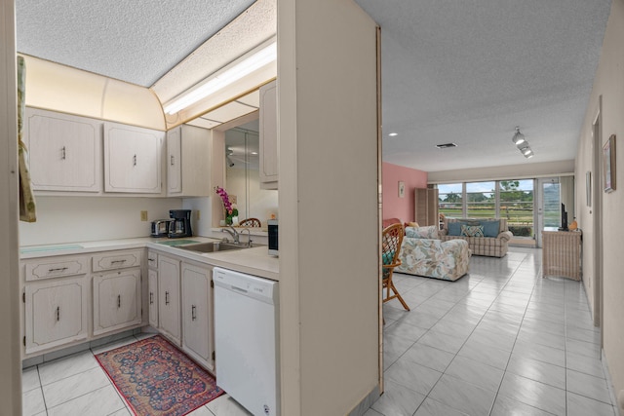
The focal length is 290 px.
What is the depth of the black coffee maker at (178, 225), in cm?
327.3
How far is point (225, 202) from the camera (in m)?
2.89
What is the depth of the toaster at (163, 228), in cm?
323.6
